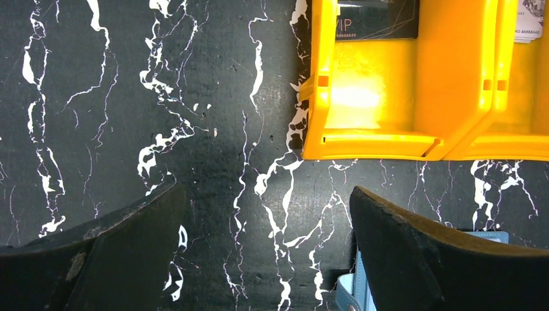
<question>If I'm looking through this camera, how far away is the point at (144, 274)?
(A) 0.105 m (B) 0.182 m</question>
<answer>A</answer>
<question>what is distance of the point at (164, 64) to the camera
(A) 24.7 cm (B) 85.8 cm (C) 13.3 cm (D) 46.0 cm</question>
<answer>A</answer>
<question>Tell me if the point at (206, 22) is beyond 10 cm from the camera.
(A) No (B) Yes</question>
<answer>B</answer>
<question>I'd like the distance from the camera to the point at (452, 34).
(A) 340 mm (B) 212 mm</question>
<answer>B</answer>
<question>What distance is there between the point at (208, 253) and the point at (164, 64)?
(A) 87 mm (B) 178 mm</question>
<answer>B</answer>
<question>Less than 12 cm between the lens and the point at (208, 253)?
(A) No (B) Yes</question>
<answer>A</answer>
